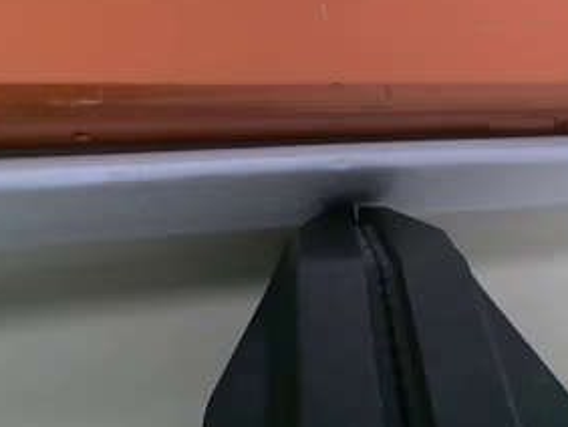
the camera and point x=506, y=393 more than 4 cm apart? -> yes
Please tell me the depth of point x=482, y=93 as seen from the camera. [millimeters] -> about 97 mm
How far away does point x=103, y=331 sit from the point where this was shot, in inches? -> about 3.5 in
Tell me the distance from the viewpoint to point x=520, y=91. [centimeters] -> about 10.1 cm
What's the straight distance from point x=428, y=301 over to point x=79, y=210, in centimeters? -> about 3.6 cm
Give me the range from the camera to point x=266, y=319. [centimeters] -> about 7.2 cm
